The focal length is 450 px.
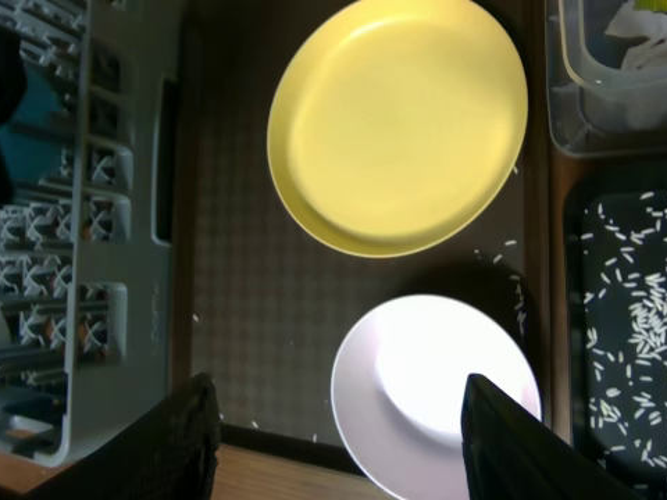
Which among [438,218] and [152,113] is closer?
[438,218]

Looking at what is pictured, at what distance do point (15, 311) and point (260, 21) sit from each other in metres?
0.404

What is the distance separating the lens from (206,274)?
15.56 inches

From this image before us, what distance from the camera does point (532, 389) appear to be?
24.2 cm

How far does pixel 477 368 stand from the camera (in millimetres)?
284

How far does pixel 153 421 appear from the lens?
0.077m

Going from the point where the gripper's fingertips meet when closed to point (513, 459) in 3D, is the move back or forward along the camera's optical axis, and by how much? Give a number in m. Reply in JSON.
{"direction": "back", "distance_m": 0.028}

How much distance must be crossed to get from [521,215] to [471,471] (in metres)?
0.224

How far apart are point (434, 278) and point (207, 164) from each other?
22.7cm

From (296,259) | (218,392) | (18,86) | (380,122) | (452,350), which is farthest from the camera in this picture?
(218,392)

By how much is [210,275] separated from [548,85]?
29.5 cm

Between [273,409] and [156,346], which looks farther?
[156,346]

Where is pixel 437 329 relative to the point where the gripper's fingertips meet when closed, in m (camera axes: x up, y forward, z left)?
(-0.017, 0.197, -0.067)

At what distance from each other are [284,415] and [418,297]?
0.155 metres

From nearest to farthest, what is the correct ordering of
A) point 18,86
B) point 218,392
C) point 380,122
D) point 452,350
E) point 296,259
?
point 18,86 < point 452,350 < point 380,122 < point 296,259 < point 218,392

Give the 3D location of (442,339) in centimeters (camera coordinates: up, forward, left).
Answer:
(-5.8, 29.2, -7.1)

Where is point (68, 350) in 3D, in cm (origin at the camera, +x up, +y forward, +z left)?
(-7.3, 32.5, 19.2)

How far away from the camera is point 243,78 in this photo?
39.0 centimetres

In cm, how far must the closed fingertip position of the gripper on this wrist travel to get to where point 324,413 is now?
25.6

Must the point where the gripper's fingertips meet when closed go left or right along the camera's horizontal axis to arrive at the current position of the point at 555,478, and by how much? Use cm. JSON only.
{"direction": "right", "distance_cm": 2.8}

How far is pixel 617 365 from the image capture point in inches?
10.01

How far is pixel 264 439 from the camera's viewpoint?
35.7 cm

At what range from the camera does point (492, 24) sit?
28.0cm

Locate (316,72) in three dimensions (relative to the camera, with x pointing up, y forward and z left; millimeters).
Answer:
(137, 346, 13)

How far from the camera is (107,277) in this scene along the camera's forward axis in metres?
0.349

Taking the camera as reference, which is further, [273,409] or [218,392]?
[218,392]

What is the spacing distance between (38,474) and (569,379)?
545mm
